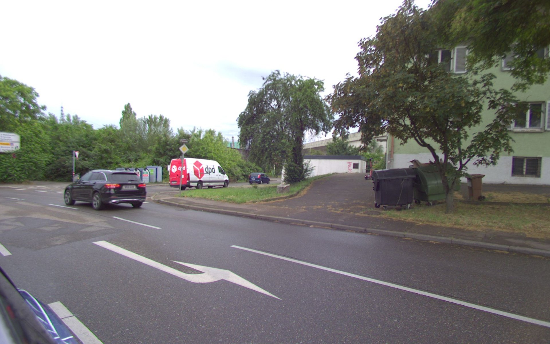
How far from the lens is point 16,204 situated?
13736 millimetres

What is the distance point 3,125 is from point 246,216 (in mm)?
30549

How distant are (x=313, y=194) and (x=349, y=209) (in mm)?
3528

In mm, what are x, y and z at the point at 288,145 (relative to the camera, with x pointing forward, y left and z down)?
(15829, -977, -1390)

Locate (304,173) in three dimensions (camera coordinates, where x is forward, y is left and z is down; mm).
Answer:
(18728, -2204, 147)

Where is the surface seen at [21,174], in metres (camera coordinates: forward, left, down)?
(27.09, 23.62, 0.30)

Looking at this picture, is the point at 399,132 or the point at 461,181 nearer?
the point at 461,181

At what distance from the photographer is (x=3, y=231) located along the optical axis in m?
7.39

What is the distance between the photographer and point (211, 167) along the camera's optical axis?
2574cm

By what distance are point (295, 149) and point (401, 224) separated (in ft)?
35.7

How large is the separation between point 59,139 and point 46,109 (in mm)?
8031

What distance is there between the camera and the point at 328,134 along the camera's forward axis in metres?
19.6

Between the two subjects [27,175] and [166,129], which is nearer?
[27,175]

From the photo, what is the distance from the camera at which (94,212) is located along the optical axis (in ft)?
35.8

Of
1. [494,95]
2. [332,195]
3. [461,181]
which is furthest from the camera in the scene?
[332,195]

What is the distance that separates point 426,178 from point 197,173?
18.0 metres

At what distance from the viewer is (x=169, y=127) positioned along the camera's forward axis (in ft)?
142

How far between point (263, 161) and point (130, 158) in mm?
26848

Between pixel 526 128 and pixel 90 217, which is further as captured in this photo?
pixel 526 128

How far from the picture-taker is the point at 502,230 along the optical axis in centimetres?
722

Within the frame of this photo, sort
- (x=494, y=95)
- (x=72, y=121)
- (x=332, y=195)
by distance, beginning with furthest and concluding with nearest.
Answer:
(x=72, y=121) → (x=332, y=195) → (x=494, y=95)

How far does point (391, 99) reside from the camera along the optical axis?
317 inches

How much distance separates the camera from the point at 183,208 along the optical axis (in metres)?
12.8
